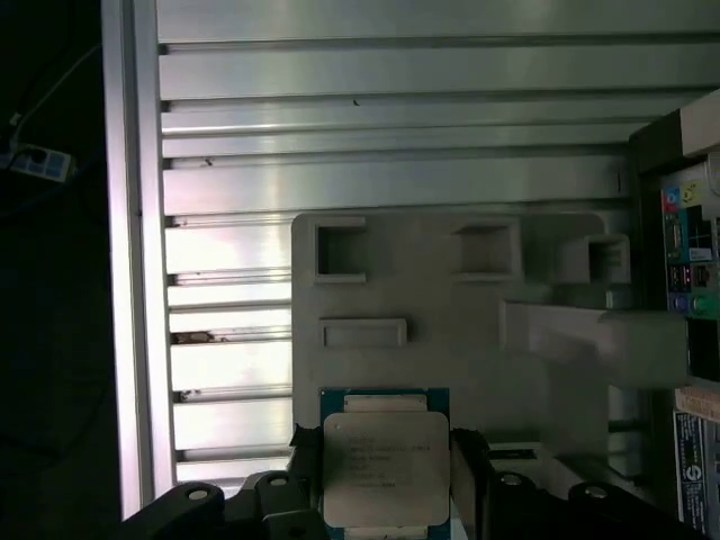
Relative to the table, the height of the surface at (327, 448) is 15.4 centimetres.
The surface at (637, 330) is 14.3 centimetres above the table.
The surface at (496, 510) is 20.1 centimetres above the table.
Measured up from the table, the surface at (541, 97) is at 0.0 centimetres.
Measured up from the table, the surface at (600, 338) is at 13.0 centimetres.
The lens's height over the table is 30.6 centimetres.
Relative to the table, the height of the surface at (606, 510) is 20.7 centimetres.
